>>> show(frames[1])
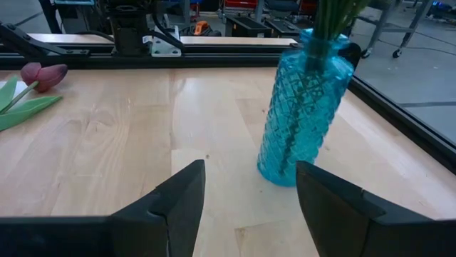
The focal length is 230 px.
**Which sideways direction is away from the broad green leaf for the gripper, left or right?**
Right

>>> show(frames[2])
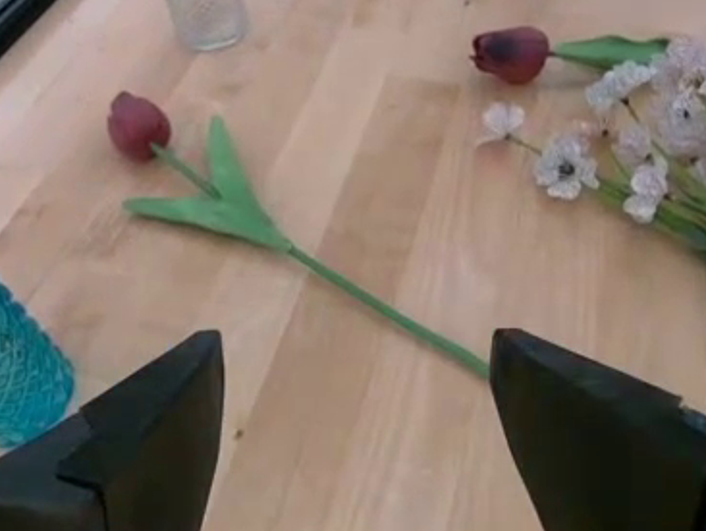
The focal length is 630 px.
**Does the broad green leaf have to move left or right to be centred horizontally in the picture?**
Left

